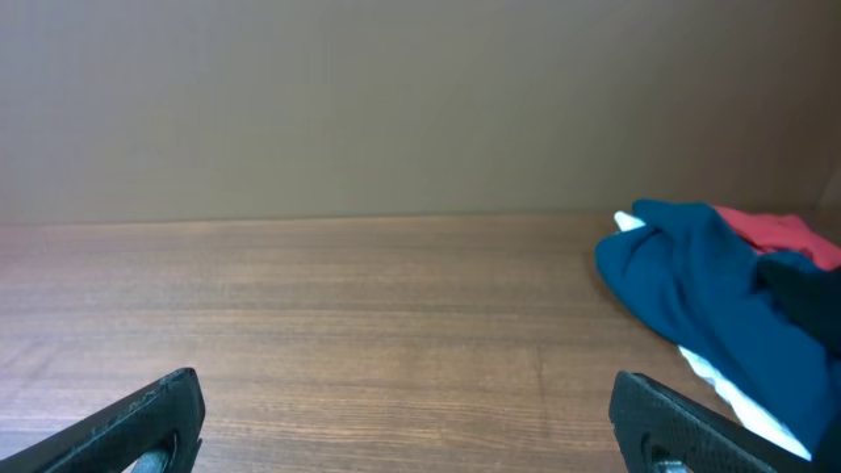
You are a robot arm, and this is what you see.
(1) sideways offset the navy garment at (676, 264) vs gripper
[A] 24 centimetres to the left
[B] 24 centimetres to the right
Solution: B
(2) Sideways, where's the black garment at (807, 291) compared to the fingertips?
[A] 31 centimetres to the right
[B] 31 centimetres to the left
Solution: A
(3) how far forward along the gripper's axis is the black garment at (807, 291) relative to the finger tips
[A] 21 centimetres
[B] 39 centimetres
Solution: A
